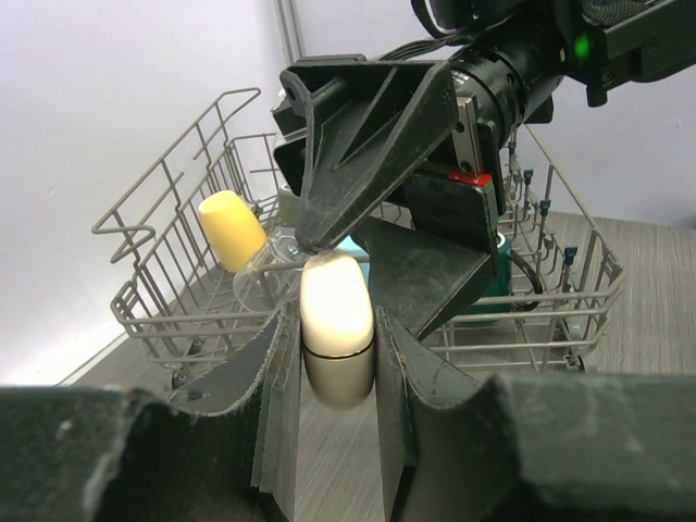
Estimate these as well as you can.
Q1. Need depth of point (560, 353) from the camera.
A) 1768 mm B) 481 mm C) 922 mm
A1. B) 481 mm

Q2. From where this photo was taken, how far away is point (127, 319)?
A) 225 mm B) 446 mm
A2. B) 446 mm

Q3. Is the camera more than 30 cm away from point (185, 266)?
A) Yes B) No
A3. A) Yes

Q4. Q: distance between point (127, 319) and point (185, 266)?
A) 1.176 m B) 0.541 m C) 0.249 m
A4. C) 0.249 m

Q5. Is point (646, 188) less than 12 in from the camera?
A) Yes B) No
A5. B) No

